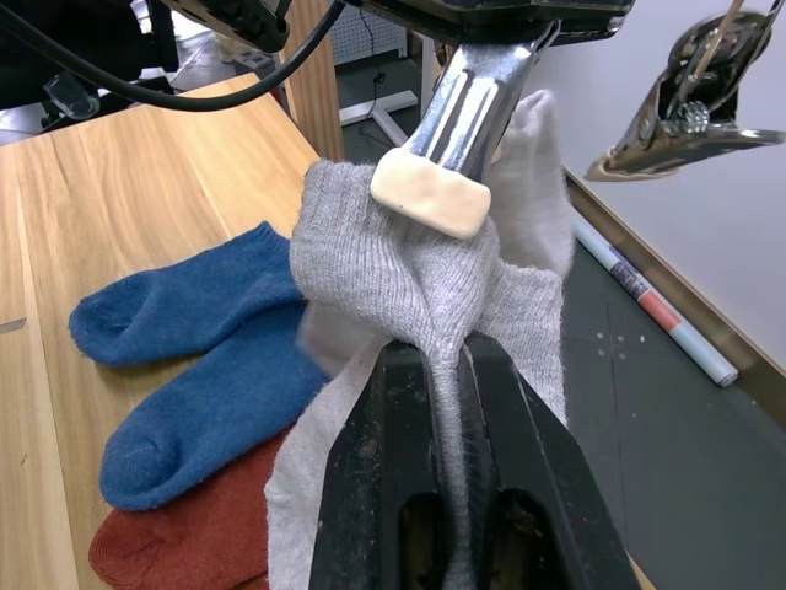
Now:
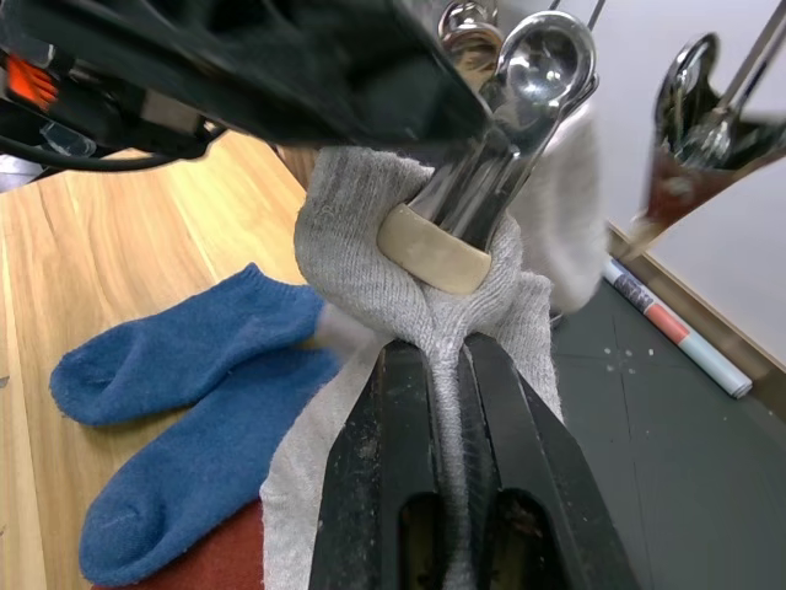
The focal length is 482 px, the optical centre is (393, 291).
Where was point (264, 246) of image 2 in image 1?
[277, 206]
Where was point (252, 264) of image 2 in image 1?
[265, 223]
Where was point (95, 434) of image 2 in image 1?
[111, 375]
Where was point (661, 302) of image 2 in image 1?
[655, 291]
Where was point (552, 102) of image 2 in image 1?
moved
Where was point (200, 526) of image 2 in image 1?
[215, 460]
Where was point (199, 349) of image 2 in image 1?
[213, 300]
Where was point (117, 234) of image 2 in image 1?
[131, 187]
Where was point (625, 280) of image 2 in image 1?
[622, 268]
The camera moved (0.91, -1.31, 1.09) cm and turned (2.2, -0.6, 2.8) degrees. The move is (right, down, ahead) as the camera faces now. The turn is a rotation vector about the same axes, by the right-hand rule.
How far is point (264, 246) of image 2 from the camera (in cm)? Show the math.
In image 1: (277, 206)
Lens distortion: small
Corrected for the turn = (277, 206) rotated by (-2.2, 0.6, -2.8) degrees = (279, 231)
Parallax in x = 279 − 264 = 15 px
Pixels from centre = 279 − 393 = -114 px
Depth = (focal length × move right − pixels from centre × move ahead) / parallax = (482 × 0.91 − (-114) × 1.09) / 15 = (438.62 − (-124.26)) / 15 = 562.88 / 15 = 37.5 cm
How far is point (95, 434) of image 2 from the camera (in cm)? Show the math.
In image 1: (111, 375)
Lens distortion: small
Corrected for the turn = (111, 375) rotated by (-2.2, 0.6, -2.8) degrees = (120, 407)
Parallax in y = 407 − 434 = -27 px
Pixels from centre = 407 − 291 = 116 px
Depth = (focal length × move down − pixels from centre × move ahead) / parallax = (482 × (-1.31) − 116 × 1.09) / (-27) = (-631.42 − 126.44) / (-27) = -757.86 / (-27) = 28.1 cm
